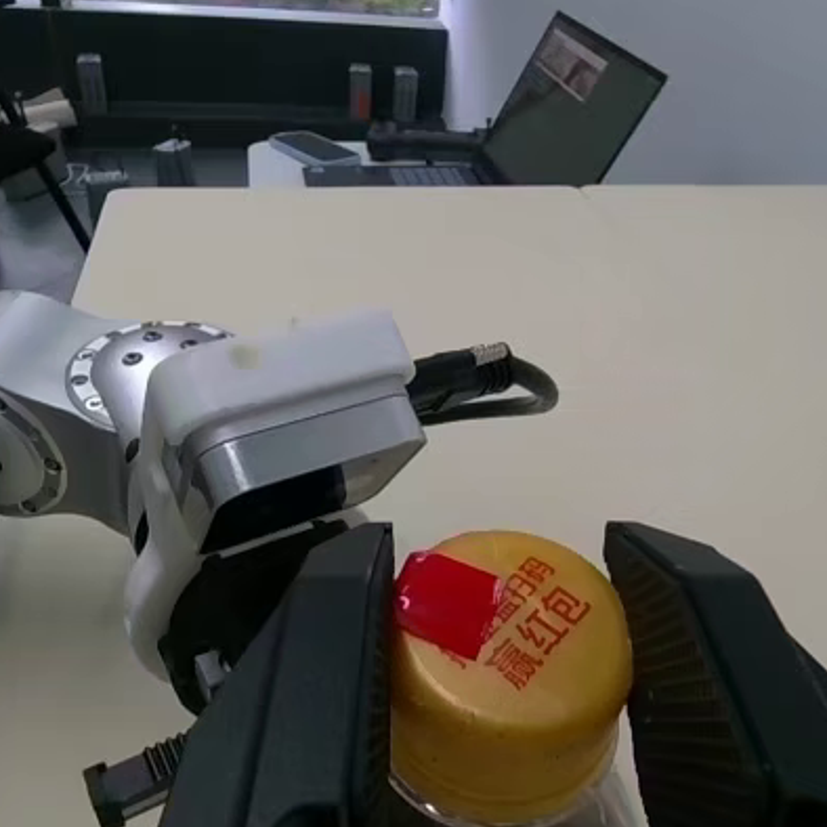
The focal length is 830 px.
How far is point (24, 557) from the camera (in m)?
0.351
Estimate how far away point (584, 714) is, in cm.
8.0
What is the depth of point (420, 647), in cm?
8.3
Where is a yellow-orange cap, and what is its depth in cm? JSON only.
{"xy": [506, 733], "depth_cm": 7.8}
